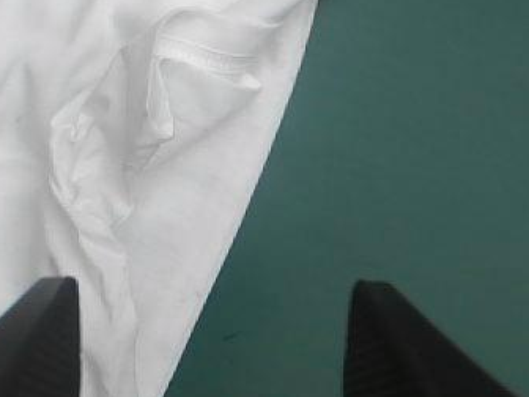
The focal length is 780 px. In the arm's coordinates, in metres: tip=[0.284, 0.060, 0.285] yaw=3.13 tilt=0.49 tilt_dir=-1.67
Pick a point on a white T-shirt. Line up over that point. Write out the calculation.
White T-shirt: at (7, 18)
Going straight down, the gripper lands at: (183, 271)
Gap right in the picture ~ -0.076 m
Gap up in the picture ~ 0.103 m
Picture right, in the arm's axes = (cos(yaw), sin(yaw)) = (cos(3.13), sin(3.13)) = (-1.000, 0.012)
Picture up, in the arm's axes = (-sin(yaw), cos(yaw)) = (-0.012, -1.000)
Move = gap right * picture right + gap up * picture up = -0.076 * (-1.000, 0.012) + 0.103 * (-0.012, -1.000) = (0.075, -0.104) m
Goal = tip + move = (0.284, 0.060) + (0.075, -0.104) = (0.359, -0.044) m
Length of the move = sqrt(0.075**2 + (-0.104)**2) = 0.128 m
Lined up already (within 0.02 m)? 0.128 >= 0.02, so no
